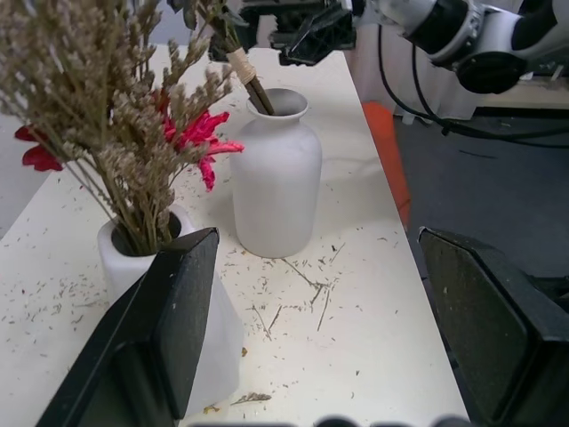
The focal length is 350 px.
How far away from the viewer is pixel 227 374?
0.218m

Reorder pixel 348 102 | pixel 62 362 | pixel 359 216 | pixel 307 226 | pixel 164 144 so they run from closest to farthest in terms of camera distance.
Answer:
pixel 164 144 < pixel 62 362 < pixel 307 226 < pixel 359 216 < pixel 348 102

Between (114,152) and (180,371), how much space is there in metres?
0.076

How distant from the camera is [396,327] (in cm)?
27.9

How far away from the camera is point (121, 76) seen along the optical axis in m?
0.109

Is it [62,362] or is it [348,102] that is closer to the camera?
[62,362]

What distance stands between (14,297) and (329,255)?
26.7cm

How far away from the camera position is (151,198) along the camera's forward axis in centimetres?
13.4

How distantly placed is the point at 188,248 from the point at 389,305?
0.245 m

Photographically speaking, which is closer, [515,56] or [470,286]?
[470,286]

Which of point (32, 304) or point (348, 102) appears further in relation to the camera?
point (348, 102)

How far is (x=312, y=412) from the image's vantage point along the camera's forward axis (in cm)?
23.3

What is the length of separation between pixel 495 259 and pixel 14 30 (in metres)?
0.132

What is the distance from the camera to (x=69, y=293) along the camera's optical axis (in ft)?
0.944

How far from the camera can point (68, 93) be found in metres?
0.106

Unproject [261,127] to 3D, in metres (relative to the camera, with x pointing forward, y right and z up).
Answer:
(0.253, -0.016, 0.063)

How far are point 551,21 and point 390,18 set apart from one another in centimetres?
13.2

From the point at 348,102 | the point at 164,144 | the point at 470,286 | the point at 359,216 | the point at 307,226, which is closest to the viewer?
the point at 470,286

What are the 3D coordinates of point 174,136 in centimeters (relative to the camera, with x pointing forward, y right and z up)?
(12.0, -3.8, 2.7)

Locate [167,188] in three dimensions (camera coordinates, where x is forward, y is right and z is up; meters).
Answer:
(0.133, -0.044, 0.010)

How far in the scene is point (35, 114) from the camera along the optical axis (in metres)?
0.110

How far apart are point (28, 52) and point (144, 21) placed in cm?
3.4

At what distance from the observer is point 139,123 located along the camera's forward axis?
0.109 metres
